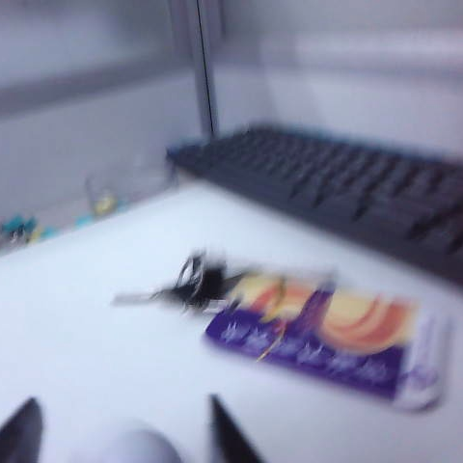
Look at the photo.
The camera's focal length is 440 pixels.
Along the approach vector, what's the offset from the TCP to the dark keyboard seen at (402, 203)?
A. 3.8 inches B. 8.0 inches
B
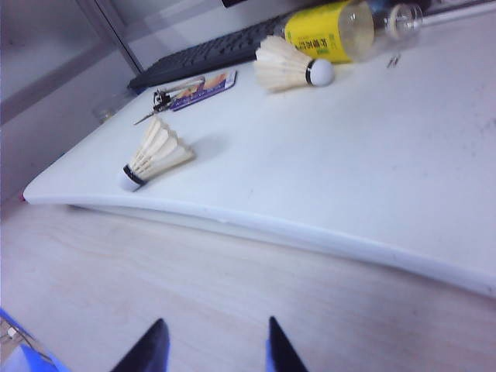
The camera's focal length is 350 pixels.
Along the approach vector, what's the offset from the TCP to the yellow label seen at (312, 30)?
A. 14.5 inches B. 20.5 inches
A
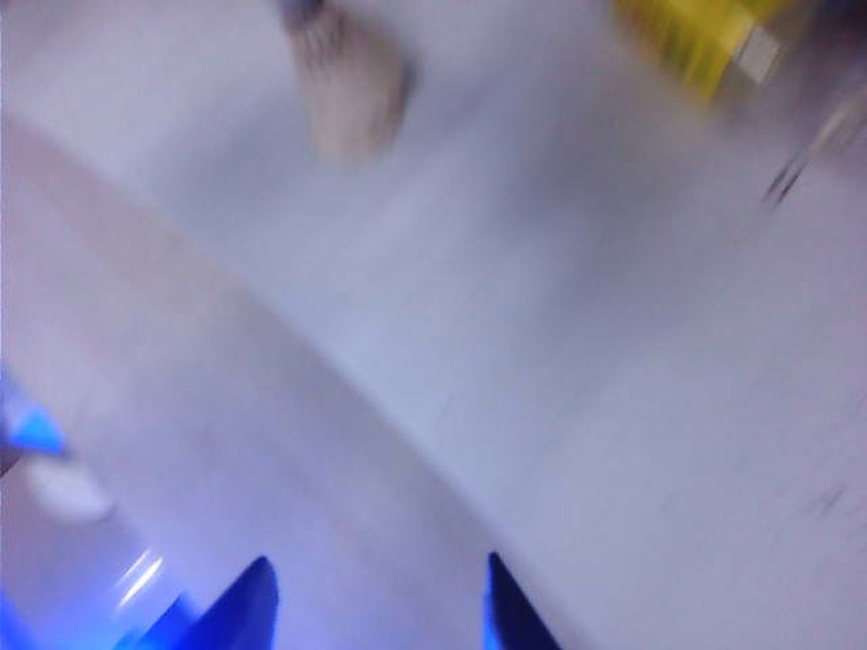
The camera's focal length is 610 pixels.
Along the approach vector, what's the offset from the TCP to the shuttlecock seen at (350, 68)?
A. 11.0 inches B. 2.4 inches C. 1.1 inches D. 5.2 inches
A
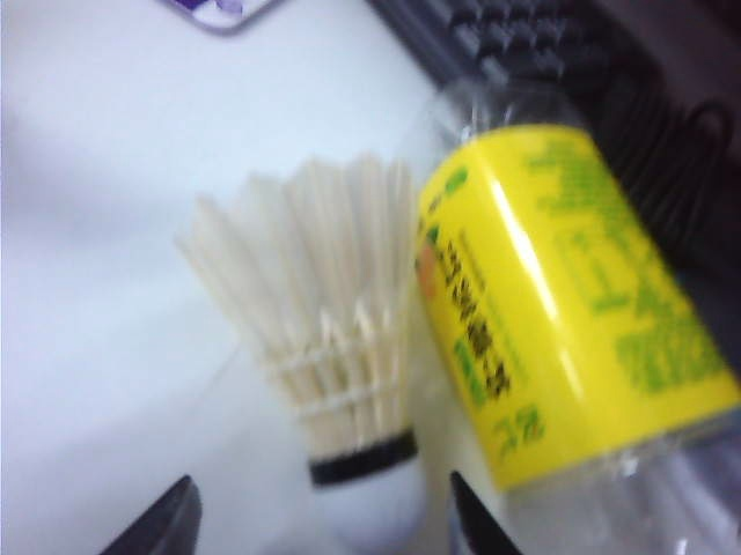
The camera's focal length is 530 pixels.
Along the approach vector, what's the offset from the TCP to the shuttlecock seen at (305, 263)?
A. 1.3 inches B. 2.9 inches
A
